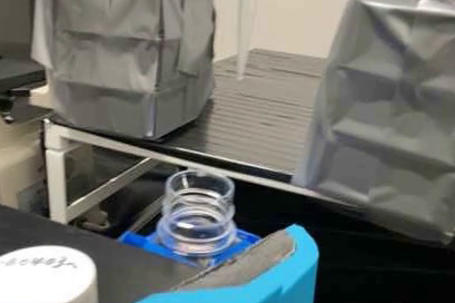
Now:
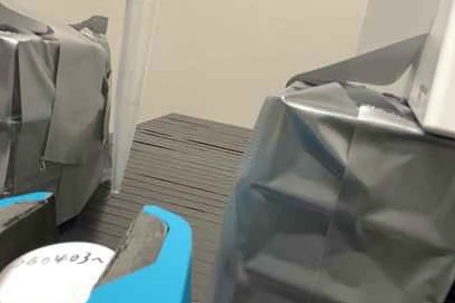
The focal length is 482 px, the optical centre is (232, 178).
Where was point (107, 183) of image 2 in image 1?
[212, 100]
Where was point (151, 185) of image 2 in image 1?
[247, 101]
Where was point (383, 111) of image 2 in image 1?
[437, 2]
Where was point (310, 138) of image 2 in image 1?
[381, 27]
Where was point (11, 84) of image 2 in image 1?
[158, 10]
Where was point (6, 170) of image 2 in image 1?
[155, 76]
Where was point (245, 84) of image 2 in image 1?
[321, 19]
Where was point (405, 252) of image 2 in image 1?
[452, 107]
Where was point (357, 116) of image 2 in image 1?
[417, 6]
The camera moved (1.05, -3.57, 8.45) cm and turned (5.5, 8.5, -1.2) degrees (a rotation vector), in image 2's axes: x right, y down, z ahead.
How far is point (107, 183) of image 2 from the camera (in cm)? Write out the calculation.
Same point in image 1: (212, 100)
Lens distortion: small
With the camera's turn undone = (212, 100) rotated by (-5.5, -8.5, 1.2) degrees = (141, 145)
Disparity in y = 145 - 183 = -38 px
Pixels from centre = 145 - 178 = -33 px
Depth = (focal length * move down - pixels from centre * move ahead) / disparity = (482 * (-3.57) - (-33) * 8.45) / (-38) = (-1720.74 - (-278.85)) / (-38) = -1441.89 / (-38) = 37.9 cm
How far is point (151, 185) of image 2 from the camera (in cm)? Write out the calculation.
Same point in image 1: (247, 101)
Lens distortion: small
With the camera's turn undone = (247, 101) rotated by (-5.5, -8.5, 1.2) degrees = (177, 147)
Disparity in y = 147 - 185 = -38 px
Pixels from centre = 147 - 178 = -31 px
Depth = (focal length * move down - pixels from centre * move ahead) / disparity = (482 * (-3.57) - (-31) * 8.45) / (-38) = (-1720.74 - (-261.95)) / (-38) = -1458.79 / (-38) = 38.4 cm
